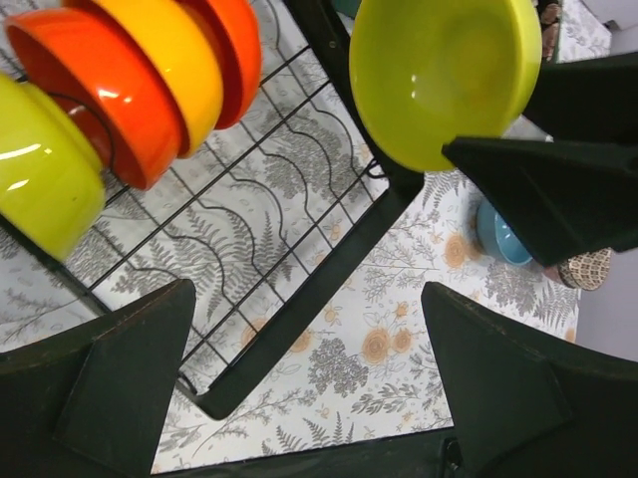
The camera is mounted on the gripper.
does the yellow bowl at x=444, y=70 fall within 3.3 inches of gripper tips
Answer: no
Do you need to move left to be aligned with the dish rack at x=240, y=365?
Answer: yes
Relative to my fingertips, how far to the side is the blue bowl at x=496, y=238 in inches? A rough figure will do.
Answer: 9 inches to the right
how far ahead along the gripper direction is the dish rack
(in inches) A rough figure will do.
Answer: 2 inches
